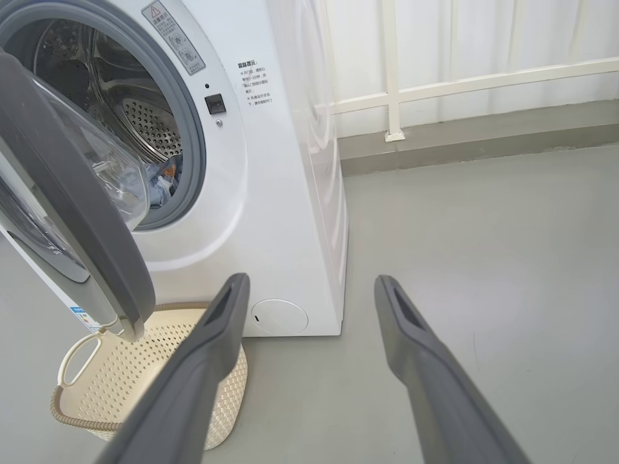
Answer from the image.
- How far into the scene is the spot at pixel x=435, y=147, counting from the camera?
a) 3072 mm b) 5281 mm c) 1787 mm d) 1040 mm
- d
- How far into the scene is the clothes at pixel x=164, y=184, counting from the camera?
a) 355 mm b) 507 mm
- b
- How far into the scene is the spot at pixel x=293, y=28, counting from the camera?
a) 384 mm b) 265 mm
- a
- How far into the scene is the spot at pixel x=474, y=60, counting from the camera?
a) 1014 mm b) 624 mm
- a
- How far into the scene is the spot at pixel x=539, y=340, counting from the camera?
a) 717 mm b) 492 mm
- b
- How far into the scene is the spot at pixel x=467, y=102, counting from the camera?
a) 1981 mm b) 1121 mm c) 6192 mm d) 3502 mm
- b
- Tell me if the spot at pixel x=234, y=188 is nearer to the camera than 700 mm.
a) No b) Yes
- b
